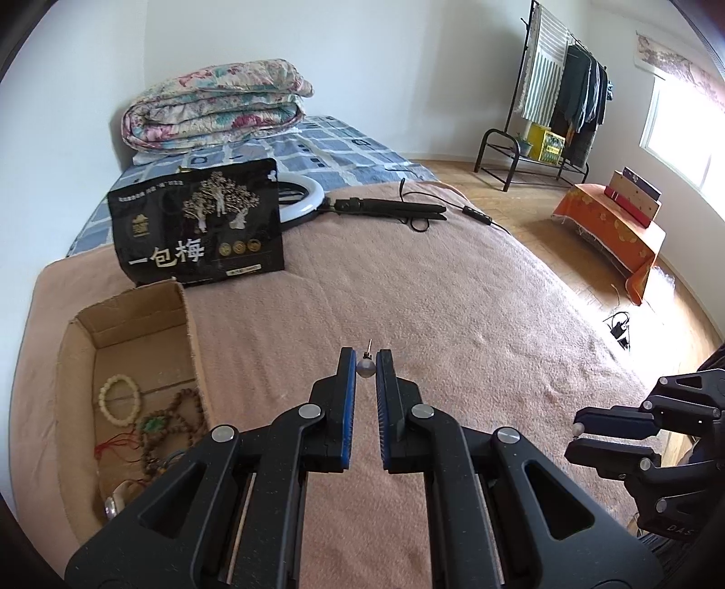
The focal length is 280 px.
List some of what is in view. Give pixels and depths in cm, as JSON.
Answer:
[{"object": "pearl stud earring", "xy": [365, 367], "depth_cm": 11.9}, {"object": "pink blanket", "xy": [453, 290], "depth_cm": 37.6}]

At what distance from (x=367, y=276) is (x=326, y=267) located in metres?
0.058

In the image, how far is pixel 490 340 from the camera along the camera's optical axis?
0.318 m

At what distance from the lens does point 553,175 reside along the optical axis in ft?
7.694

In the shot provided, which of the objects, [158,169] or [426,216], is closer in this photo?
[426,216]

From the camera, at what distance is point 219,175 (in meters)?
0.277

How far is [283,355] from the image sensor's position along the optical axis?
0.276m

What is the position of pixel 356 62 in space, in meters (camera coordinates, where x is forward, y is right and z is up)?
(1.212, -0.038, 1.261)

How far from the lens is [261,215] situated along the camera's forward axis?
32.0 cm

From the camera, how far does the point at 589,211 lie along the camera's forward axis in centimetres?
117.8

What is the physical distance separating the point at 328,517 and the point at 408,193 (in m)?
0.582

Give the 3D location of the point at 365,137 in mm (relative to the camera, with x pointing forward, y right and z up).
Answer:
(1022, 11, 597)

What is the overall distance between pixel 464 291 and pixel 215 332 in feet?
1.080

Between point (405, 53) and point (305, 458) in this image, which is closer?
point (305, 458)

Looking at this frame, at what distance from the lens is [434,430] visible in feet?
0.231

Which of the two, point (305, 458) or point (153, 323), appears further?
point (153, 323)

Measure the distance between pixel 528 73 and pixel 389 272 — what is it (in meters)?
1.918

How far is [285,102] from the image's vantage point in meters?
0.864
